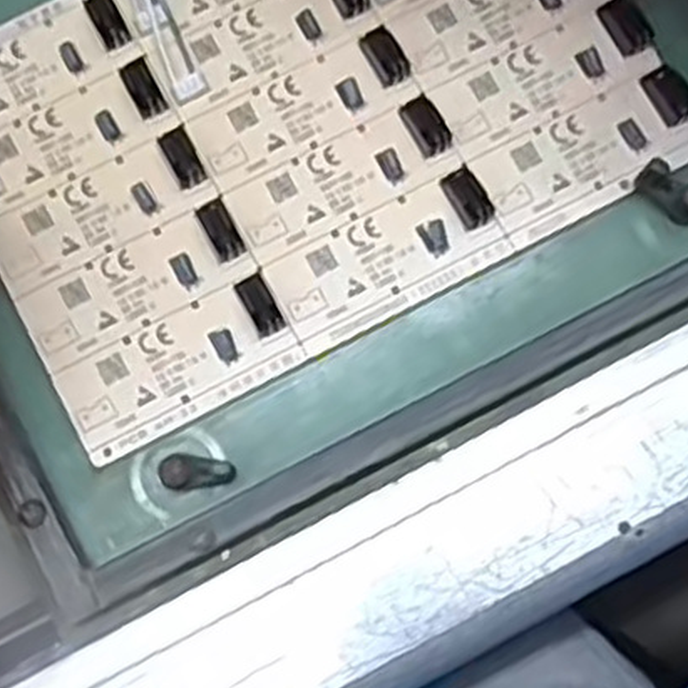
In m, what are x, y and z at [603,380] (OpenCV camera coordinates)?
(0.070, 0.010, 0.287)

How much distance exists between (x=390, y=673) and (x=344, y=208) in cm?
12.8

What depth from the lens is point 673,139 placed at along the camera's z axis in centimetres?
30.5

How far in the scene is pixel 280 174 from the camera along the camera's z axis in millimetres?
300

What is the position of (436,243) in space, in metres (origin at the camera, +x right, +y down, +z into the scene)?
(0.025, -0.028, 0.296)

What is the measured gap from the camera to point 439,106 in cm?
30.6

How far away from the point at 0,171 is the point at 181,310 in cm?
6.7

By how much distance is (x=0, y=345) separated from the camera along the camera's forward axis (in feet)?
0.942

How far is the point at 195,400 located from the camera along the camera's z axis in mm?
287

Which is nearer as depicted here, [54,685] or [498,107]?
[54,685]

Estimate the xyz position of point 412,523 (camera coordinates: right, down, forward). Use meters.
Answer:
(0.018, 0.047, 0.272)

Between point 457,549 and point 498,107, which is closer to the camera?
point 457,549

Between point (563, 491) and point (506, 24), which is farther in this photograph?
point (506, 24)

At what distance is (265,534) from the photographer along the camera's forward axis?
0.281m

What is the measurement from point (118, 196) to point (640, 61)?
15.5cm

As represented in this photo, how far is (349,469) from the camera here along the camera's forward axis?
0.276 meters

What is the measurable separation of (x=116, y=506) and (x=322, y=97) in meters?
0.130

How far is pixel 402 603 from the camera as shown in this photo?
0.875ft

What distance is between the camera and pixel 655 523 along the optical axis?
0.273 m

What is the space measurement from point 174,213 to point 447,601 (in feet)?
0.427

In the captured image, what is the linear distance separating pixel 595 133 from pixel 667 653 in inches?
33.20
